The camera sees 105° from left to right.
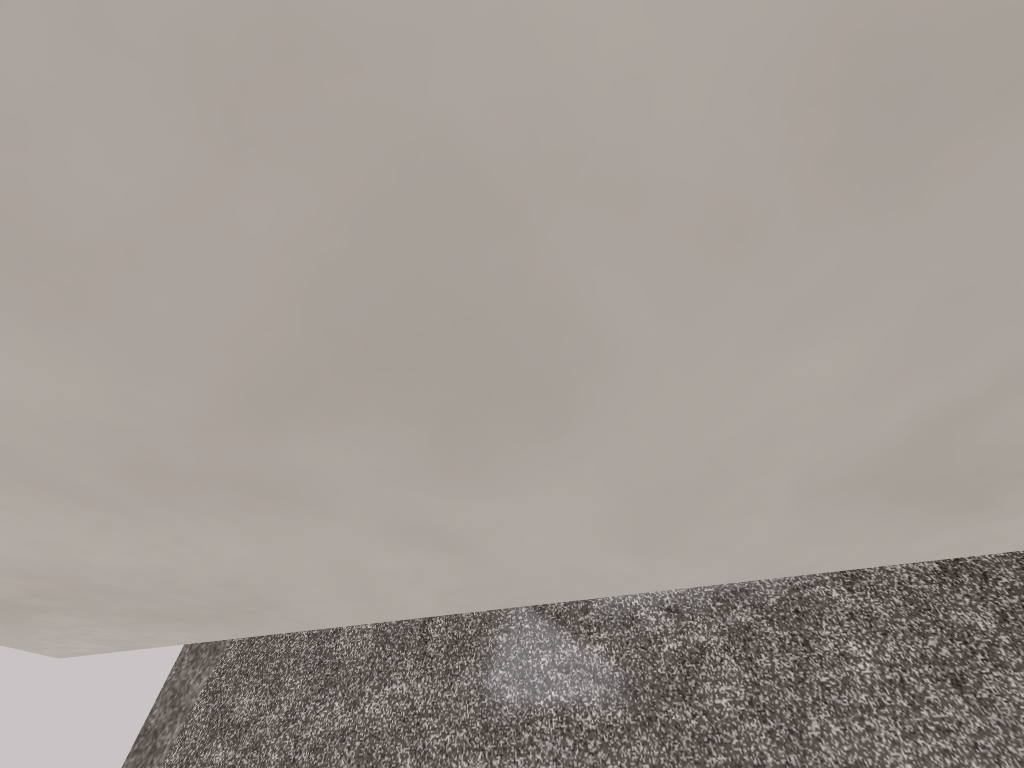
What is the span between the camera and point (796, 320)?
23.8 centimetres

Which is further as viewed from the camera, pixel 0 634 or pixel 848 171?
pixel 0 634

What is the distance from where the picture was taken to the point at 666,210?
0.19 meters

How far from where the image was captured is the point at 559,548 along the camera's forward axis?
450 mm

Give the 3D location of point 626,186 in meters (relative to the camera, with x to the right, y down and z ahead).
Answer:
(0.054, -0.093, 0.185)

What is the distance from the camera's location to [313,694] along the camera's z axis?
48.30 inches

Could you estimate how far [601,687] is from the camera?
41.16 inches

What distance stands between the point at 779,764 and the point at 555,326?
1.22 m

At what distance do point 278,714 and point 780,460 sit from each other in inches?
63.54

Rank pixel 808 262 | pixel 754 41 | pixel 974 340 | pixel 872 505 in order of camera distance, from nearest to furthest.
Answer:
pixel 754 41
pixel 808 262
pixel 974 340
pixel 872 505

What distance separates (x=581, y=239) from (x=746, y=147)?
3.15 inches

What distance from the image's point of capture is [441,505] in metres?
0.38

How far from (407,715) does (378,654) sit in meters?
0.20

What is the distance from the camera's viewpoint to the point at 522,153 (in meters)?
0.17

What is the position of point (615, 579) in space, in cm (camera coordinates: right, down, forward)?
(13.7, 25.8, 51.6)

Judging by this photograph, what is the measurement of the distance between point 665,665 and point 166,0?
1372 millimetres

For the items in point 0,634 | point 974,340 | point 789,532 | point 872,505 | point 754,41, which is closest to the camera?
point 754,41

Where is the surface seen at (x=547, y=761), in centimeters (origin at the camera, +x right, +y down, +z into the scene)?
(8.8, 93.9, 97.3)

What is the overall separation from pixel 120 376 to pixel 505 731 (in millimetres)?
1231

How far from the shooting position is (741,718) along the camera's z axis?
93.3 cm

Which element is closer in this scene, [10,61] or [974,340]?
[10,61]

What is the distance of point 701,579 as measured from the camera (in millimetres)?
521
